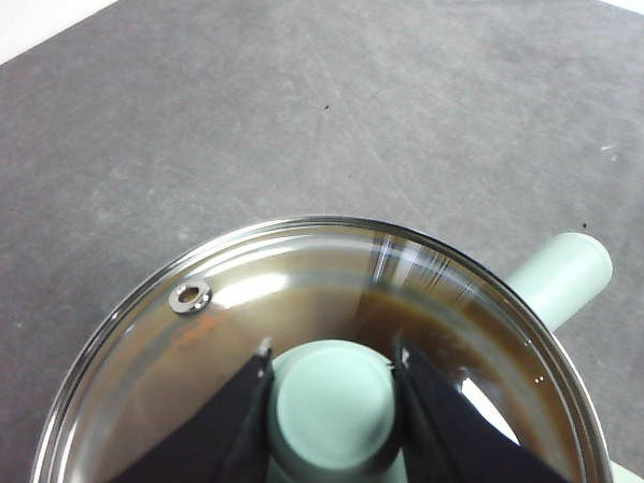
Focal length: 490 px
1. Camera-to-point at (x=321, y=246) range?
7.1 inches
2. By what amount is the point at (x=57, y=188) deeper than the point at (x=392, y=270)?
8.3 inches
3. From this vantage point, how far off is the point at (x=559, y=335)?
12.8 inches
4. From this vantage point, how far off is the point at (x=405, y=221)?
14.9 inches
